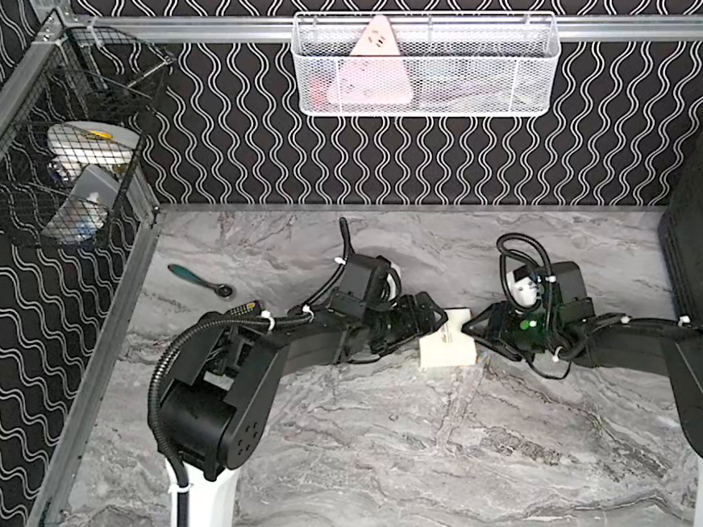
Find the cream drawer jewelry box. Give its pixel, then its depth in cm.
(451, 346), 99.4 cm
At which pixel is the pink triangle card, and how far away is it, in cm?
(377, 74), 87.8 cm
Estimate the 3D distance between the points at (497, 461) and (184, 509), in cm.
48.2
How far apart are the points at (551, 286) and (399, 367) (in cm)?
29.7
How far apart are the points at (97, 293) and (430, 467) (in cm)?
66.9
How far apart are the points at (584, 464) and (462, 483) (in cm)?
18.7
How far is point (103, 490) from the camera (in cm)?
87.6
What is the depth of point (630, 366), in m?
0.68
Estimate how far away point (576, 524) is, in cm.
84.6
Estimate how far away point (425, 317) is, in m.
0.91
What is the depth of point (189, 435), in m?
0.54
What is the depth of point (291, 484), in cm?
88.2
